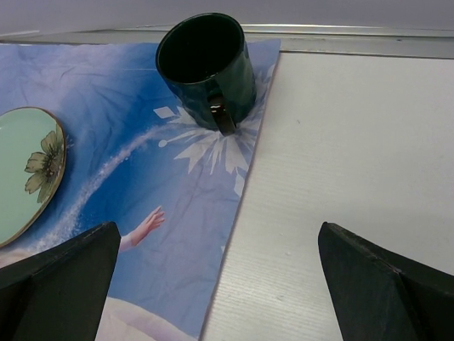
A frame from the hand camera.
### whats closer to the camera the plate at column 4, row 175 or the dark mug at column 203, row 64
dark mug

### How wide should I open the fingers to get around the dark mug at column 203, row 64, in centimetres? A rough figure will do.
8

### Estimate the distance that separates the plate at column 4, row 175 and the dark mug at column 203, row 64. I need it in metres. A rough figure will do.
0.30

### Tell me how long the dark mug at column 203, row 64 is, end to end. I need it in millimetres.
115

